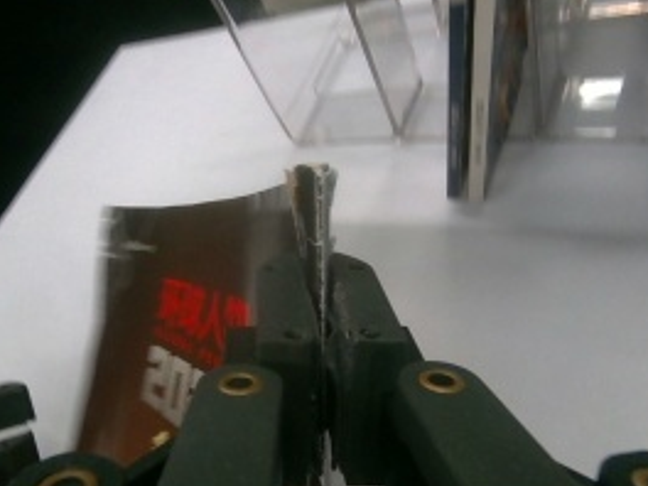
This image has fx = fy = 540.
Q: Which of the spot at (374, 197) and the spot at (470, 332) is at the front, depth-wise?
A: The spot at (470, 332).
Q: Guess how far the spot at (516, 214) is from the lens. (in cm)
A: 27.8 centimetres.
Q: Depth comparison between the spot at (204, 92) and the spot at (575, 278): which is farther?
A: The spot at (204, 92).
